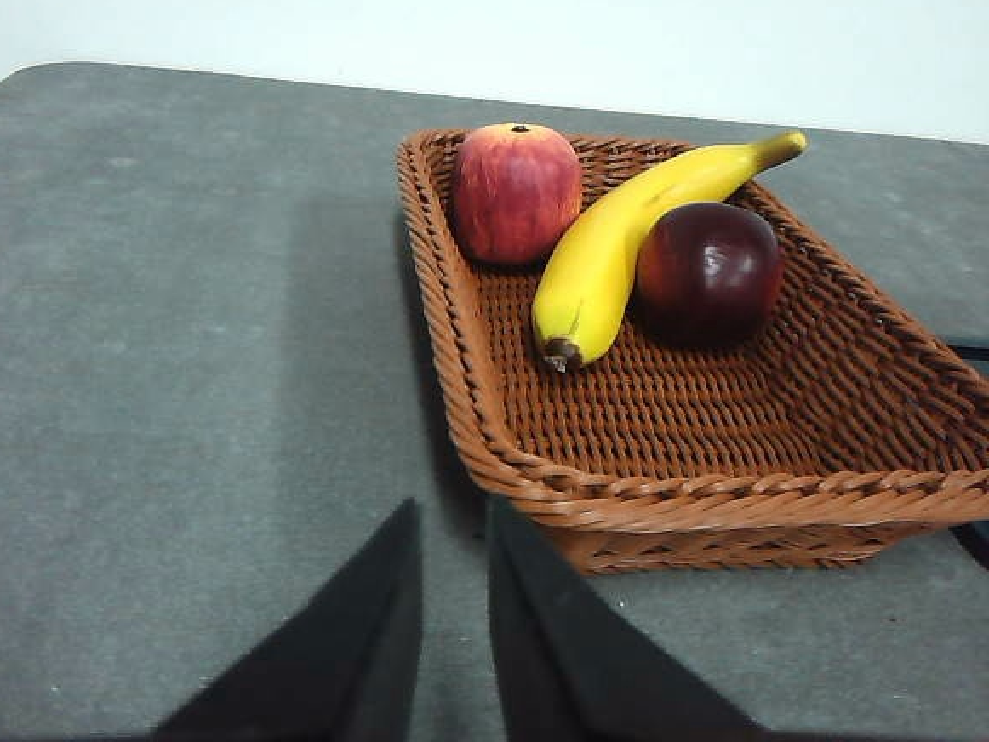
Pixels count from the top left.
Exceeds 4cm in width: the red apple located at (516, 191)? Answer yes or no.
yes
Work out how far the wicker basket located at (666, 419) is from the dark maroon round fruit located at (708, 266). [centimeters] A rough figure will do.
Approximately 7cm.
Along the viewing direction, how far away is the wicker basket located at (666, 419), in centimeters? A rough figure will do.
Close to 33cm.
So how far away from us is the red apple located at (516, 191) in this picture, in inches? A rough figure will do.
It's about 15in away.
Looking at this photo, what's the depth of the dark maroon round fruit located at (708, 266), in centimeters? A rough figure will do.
Maybe 34cm.
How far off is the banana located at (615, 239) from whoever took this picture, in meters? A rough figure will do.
0.37m from the camera.
